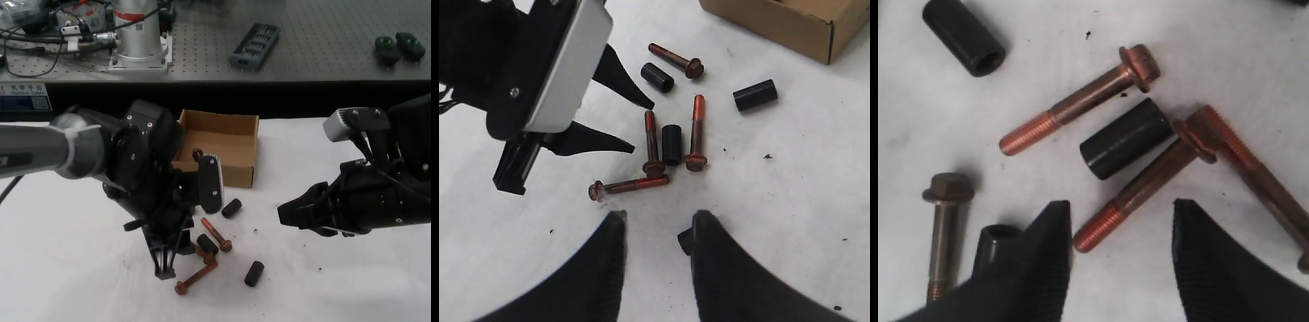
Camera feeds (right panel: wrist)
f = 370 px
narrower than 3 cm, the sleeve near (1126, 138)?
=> Yes.
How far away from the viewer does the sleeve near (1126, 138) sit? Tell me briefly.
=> Close to 14.3 cm.
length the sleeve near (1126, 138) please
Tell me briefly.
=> 3.6 cm, roughly.
